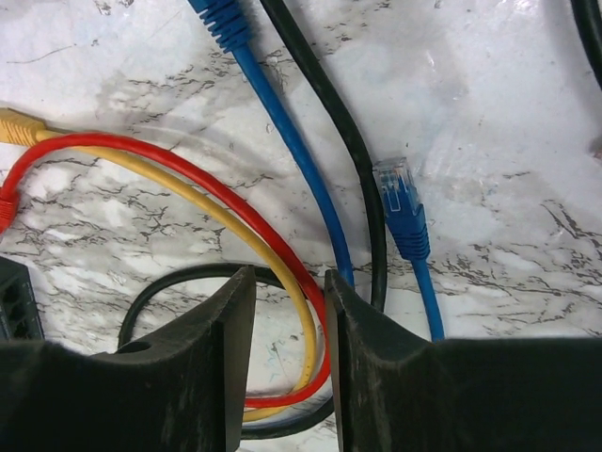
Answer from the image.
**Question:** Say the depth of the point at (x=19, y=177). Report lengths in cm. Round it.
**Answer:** That's 18 centimetres.

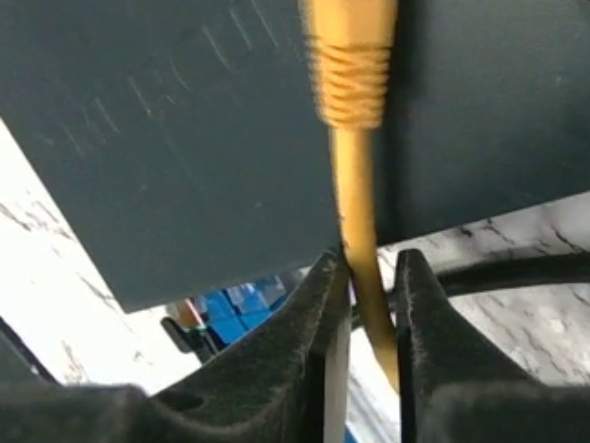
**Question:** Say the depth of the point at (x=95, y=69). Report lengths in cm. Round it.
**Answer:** That's 17 centimetres.

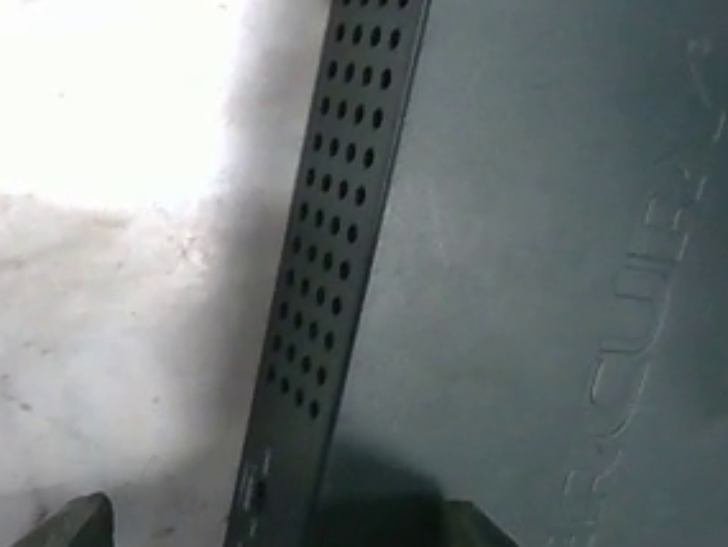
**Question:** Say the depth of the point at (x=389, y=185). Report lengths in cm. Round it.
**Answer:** That's 13 centimetres.

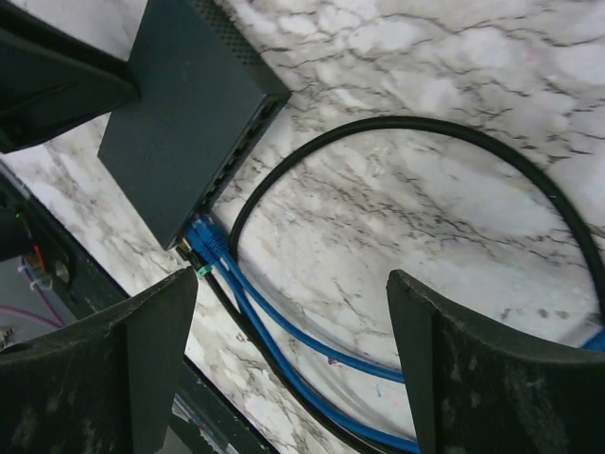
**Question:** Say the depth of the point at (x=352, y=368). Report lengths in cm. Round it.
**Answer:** That's 25 centimetres.

